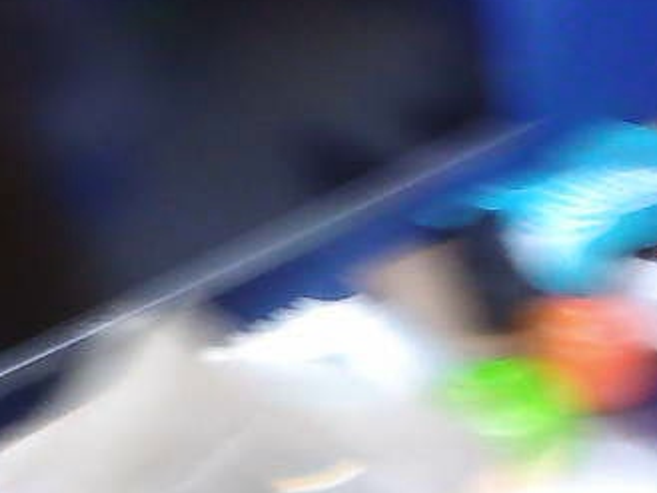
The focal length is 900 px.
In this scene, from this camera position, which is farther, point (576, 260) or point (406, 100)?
point (576, 260)

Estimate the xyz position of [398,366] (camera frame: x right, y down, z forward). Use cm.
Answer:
(4.8, 8.3, 64.1)

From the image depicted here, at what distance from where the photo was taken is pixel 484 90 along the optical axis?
23.69 inches

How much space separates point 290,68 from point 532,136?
0.362m

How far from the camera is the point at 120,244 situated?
1.652ft

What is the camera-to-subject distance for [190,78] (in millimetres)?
487

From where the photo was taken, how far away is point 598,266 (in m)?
0.698

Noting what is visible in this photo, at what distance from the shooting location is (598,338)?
23.50 inches

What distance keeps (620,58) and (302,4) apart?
17.07 inches

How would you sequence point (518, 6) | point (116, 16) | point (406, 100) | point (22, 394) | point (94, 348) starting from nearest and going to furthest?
point (116, 16) → point (94, 348) → point (406, 100) → point (22, 394) → point (518, 6)

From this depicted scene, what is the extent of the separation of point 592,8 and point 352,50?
0.347m

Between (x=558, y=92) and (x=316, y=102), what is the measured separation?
1.154 ft

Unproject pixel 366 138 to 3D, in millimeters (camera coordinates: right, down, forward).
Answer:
(24, -68, 567)

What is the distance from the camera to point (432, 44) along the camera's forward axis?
0.565 meters

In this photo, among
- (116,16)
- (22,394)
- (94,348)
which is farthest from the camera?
(22,394)

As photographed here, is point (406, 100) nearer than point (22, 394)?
Yes

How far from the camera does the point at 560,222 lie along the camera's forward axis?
2.344 feet

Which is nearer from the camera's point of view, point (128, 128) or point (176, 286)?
point (128, 128)

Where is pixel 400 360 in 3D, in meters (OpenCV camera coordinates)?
(0.049, 0.079, 0.645)

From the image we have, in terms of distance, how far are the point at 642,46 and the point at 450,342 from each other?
0.357 metres

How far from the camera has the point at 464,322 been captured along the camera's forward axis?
69.8 cm

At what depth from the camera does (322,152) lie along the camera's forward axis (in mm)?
553

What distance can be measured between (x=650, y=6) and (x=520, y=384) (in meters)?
0.430
